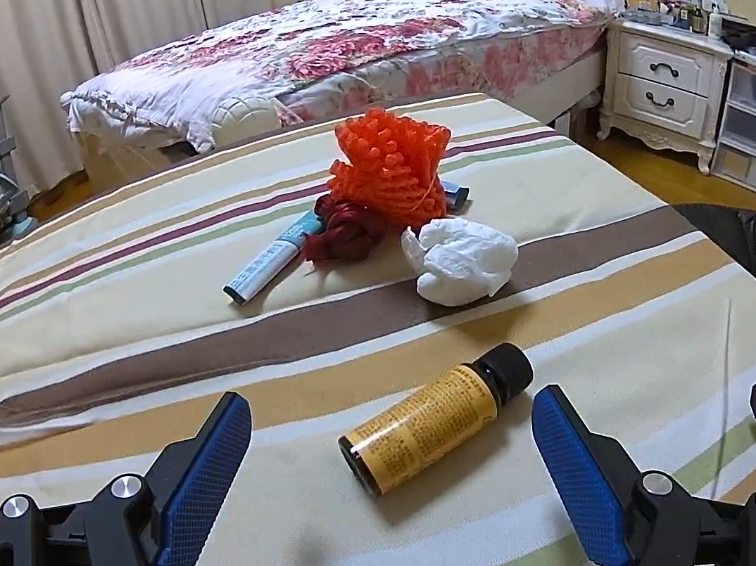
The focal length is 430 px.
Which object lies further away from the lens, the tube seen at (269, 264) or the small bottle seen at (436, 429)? tube
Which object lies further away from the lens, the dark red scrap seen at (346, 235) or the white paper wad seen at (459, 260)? dark red scrap
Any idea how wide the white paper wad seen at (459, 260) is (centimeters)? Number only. 4.6
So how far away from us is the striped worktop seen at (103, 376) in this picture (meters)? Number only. 0.184
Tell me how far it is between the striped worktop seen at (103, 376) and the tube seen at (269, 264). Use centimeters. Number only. 10.9
